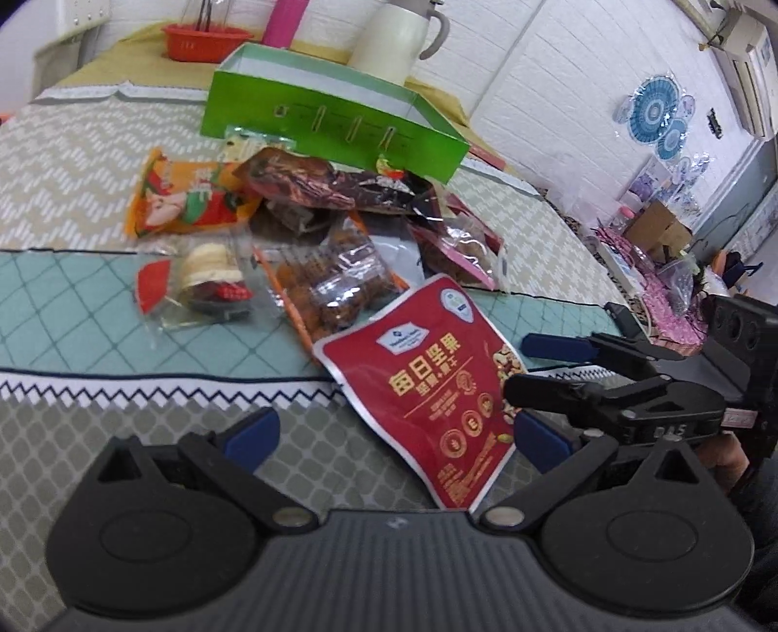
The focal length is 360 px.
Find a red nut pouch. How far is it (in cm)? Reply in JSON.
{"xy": [425, 372], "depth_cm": 18.0}
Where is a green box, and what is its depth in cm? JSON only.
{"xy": [344, 114], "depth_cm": 29.8}
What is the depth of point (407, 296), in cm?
21.4
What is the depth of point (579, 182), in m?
0.956
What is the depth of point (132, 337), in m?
0.138
